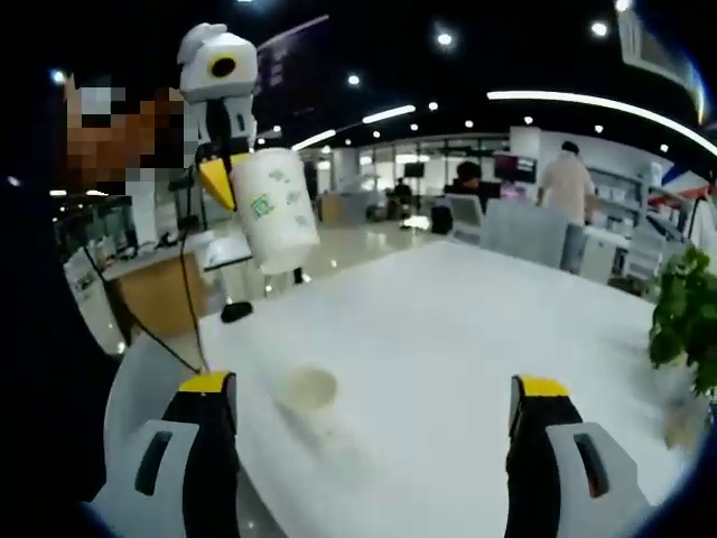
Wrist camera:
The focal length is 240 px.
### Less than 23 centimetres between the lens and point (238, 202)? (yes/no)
Yes

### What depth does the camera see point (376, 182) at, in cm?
573 centimetres

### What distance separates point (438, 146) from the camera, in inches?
211 inches

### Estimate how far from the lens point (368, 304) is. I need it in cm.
63 centimetres

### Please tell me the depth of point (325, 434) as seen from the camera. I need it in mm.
274 millimetres

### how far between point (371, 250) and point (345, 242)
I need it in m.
0.70 metres

